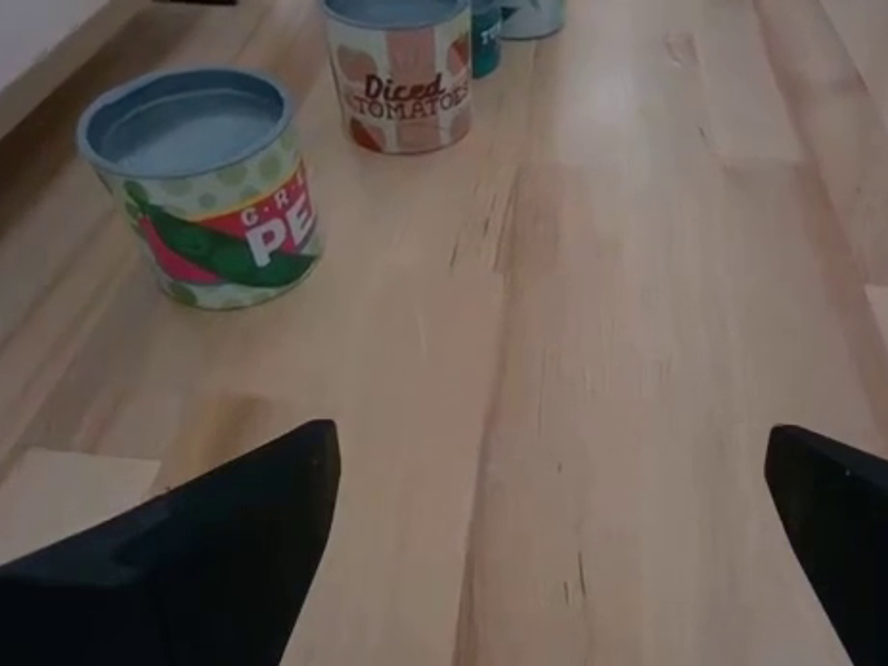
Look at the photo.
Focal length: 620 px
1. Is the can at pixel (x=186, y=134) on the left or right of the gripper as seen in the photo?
left
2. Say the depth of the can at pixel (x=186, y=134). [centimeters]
20.5
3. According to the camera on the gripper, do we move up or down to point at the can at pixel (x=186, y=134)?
up
